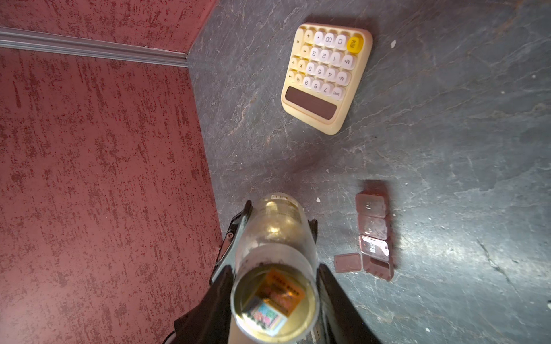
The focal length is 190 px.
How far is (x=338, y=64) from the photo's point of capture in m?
0.262

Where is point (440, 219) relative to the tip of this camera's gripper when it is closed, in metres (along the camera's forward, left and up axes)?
(0.131, -0.198, -0.007)

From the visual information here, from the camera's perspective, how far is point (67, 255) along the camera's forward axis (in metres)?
0.547

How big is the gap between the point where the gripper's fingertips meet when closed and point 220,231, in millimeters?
802

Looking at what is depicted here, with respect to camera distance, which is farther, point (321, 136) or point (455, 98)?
point (321, 136)

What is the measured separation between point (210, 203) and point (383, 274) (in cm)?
68.2

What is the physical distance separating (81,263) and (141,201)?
8.34 inches

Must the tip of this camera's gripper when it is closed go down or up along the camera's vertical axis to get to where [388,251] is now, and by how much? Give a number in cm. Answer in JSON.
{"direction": "down", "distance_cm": 5.5}

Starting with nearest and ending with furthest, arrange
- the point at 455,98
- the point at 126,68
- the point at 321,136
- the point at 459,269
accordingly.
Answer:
the point at 455,98 < the point at 459,269 < the point at 321,136 < the point at 126,68

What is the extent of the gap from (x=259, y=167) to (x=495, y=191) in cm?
38.9

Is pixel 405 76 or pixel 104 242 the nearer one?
pixel 405 76

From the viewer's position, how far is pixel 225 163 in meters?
0.632

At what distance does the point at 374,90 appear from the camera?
0.832ft

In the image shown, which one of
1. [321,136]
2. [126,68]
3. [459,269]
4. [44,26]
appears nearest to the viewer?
[459,269]

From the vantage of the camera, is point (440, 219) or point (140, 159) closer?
point (440, 219)

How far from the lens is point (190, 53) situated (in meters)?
0.681

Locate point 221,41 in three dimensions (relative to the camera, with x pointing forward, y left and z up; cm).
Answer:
(51.3, 13.4, 31.1)

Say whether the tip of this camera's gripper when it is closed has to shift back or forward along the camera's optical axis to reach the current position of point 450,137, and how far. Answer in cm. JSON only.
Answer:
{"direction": "forward", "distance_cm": 11.2}

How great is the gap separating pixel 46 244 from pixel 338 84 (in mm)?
808

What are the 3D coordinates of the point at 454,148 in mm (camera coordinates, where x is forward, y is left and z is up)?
(205, -194, 18)

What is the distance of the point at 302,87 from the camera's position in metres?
0.318

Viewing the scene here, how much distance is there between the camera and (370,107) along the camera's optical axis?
26.2 centimetres

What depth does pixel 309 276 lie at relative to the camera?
0.266 feet

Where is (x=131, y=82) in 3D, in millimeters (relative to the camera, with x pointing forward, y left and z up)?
(660, 481, 269)

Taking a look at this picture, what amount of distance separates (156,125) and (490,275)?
2.809 ft

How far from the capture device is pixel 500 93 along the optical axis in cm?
17.5

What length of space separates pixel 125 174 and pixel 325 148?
654mm
